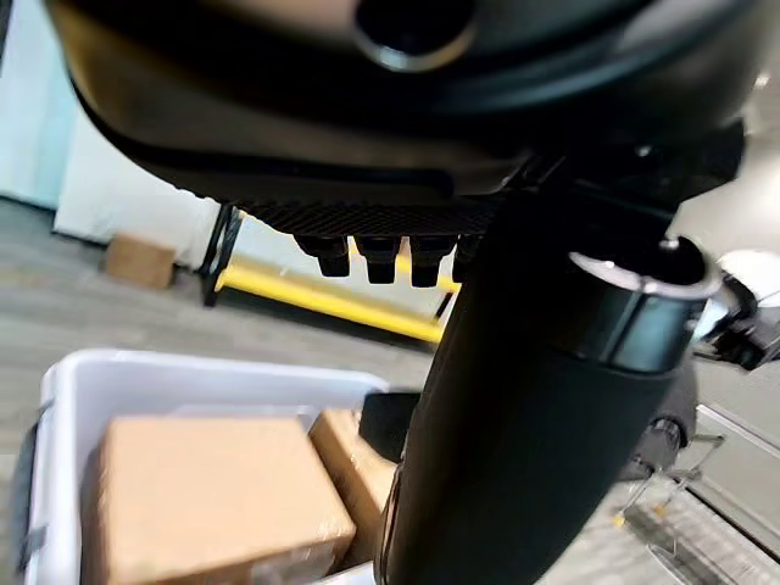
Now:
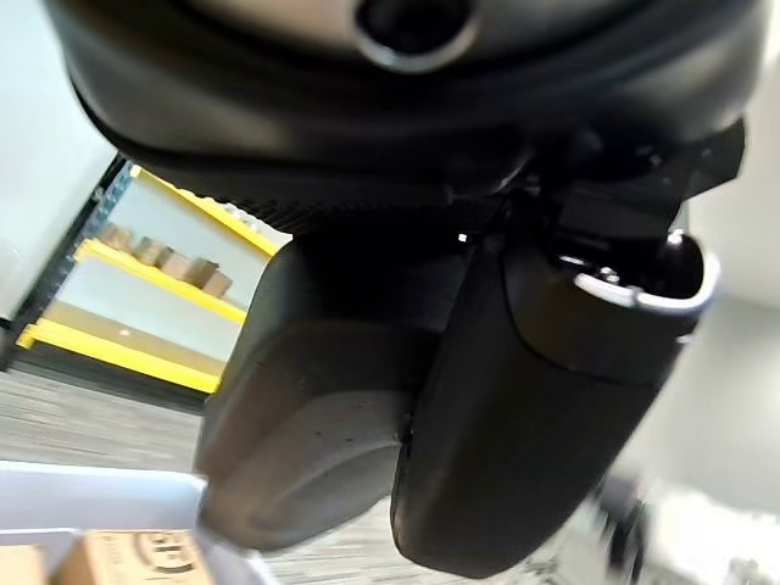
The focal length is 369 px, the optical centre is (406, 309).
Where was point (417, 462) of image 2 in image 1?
on the gripper
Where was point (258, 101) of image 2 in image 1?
on the gripper
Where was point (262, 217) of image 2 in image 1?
on the gripper
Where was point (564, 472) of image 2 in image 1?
on the gripper
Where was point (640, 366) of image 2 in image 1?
on the gripper
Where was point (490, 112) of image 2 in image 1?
on the gripper
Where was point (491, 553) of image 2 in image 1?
on the gripper
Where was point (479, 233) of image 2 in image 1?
on the gripper
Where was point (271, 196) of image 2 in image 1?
on the gripper
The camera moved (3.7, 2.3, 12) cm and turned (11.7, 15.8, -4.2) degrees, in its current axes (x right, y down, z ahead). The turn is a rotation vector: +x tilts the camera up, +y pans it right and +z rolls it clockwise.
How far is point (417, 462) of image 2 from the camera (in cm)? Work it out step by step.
Same point in image 1: it moves with the camera, so can't triangulate
Estimated depth ≈ 7.7 cm
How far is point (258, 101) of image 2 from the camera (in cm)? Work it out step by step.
Same point in image 1: it moves with the camera, so can't triangulate
Estimated depth ≈ 4.6 cm
